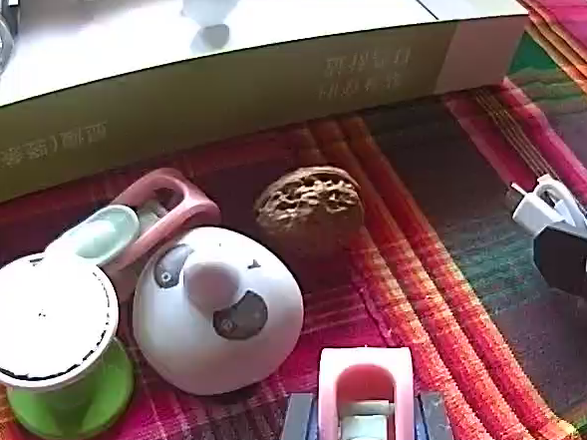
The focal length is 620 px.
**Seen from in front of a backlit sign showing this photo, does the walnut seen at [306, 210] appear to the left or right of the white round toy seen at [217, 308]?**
Right.

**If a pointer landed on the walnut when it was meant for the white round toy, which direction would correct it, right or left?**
Left.

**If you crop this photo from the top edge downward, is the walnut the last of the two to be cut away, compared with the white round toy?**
No.

